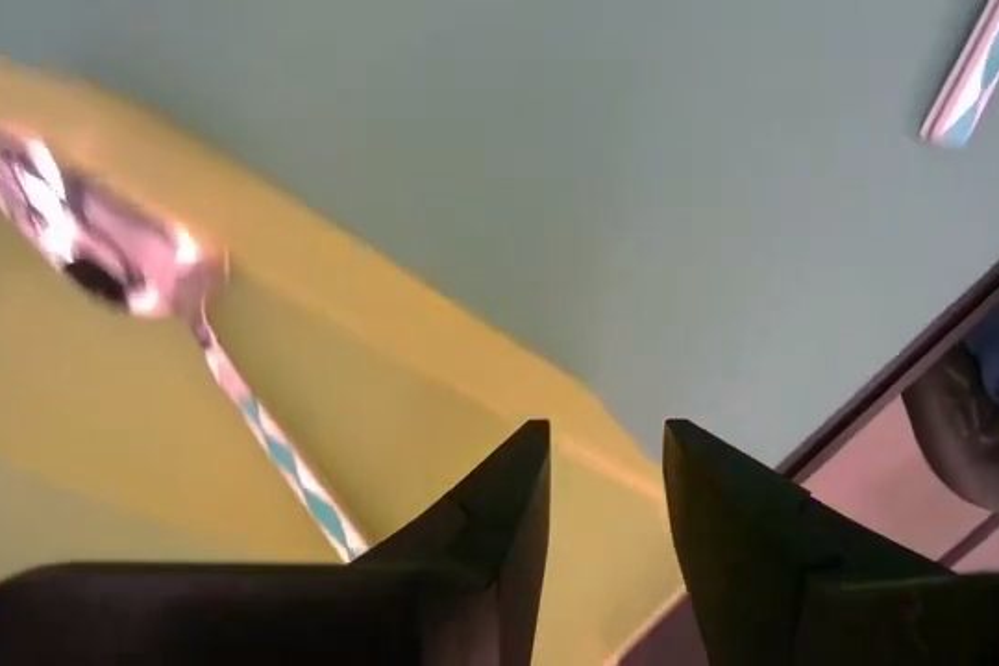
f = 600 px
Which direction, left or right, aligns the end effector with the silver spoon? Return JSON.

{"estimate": "left"}

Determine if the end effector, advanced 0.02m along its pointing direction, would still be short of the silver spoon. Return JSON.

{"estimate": true}

